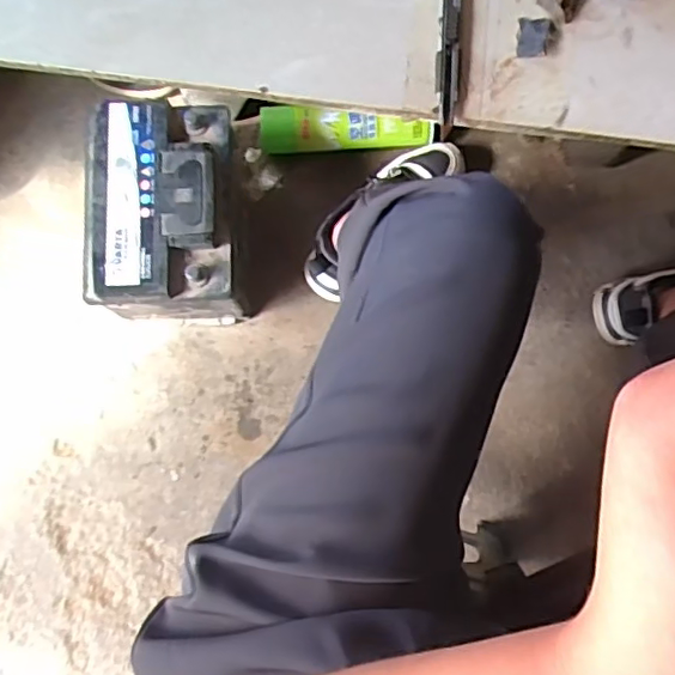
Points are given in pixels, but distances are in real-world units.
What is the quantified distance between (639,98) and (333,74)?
0.767ft

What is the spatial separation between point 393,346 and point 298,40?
0.848 feet

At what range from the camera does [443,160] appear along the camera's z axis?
0.93 metres

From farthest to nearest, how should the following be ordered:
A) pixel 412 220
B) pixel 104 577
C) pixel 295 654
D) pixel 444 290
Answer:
pixel 104 577
pixel 412 220
pixel 444 290
pixel 295 654

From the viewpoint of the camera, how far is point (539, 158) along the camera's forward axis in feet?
3.25

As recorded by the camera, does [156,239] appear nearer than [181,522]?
Yes

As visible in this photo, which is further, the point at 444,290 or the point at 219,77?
the point at 219,77

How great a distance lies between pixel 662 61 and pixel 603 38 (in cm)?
4.8

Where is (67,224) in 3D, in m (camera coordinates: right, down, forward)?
(-0.405, -0.170, 1.019)

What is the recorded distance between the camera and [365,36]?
530 mm

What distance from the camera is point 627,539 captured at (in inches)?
6.11

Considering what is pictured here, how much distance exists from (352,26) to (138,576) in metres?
0.73

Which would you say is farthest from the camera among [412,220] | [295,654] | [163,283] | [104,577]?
[104,577]

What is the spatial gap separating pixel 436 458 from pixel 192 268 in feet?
1.41

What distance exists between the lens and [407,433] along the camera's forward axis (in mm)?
437

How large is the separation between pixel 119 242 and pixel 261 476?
1.287 ft

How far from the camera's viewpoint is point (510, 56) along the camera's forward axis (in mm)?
525

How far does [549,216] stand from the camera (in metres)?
0.96

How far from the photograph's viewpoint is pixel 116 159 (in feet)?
2.55

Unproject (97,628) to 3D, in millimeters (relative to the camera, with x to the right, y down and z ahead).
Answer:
(-319, 387, 904)

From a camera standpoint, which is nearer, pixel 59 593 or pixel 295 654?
pixel 295 654

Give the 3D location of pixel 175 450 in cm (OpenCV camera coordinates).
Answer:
(-22.0, 15.4, 92.4)

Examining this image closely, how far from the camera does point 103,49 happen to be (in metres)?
0.52
